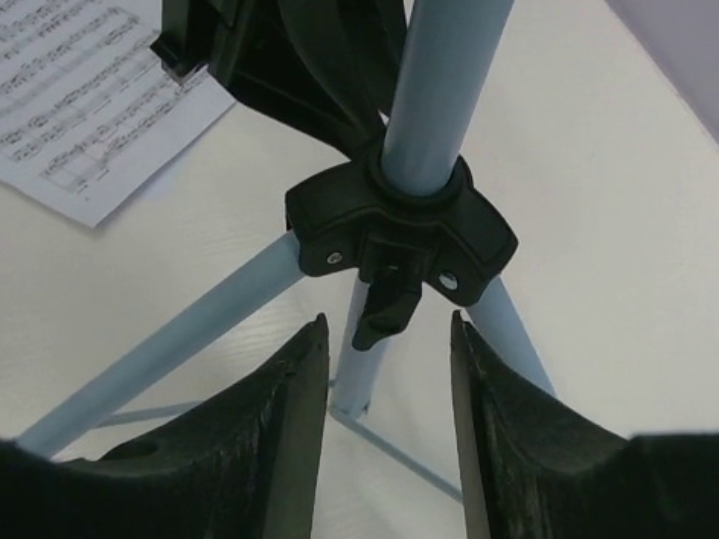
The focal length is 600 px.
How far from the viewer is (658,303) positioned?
42.8cm

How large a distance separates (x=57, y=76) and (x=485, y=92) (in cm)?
35.0

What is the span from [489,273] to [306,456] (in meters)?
0.068

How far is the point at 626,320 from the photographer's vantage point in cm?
41.7

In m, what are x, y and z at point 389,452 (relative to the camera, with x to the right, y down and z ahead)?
(0.018, 0.107, 0.352)

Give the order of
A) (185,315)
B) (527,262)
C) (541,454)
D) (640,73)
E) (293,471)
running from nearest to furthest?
(541,454) → (293,471) → (185,315) → (527,262) → (640,73)

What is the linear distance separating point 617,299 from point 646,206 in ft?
0.338

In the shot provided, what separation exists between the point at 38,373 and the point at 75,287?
0.058 m

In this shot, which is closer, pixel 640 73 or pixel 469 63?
pixel 469 63

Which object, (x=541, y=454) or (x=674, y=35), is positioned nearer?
(x=541, y=454)

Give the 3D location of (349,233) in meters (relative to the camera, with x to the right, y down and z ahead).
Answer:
(-0.002, -0.009, 0.157)

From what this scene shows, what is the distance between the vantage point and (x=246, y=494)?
0.077 m

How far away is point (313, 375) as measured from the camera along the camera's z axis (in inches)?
5.00

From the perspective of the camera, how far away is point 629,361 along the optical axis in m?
0.400

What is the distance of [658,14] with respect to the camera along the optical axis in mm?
577

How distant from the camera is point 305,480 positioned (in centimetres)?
11.7

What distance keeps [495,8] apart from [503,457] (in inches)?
3.32

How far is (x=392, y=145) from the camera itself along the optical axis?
0.147m

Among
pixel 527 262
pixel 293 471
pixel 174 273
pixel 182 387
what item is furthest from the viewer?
pixel 527 262

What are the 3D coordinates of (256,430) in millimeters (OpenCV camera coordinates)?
(-14, 23, 86)

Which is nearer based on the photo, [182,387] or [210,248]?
[182,387]

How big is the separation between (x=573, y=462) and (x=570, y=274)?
0.392 m

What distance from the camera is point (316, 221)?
154 mm
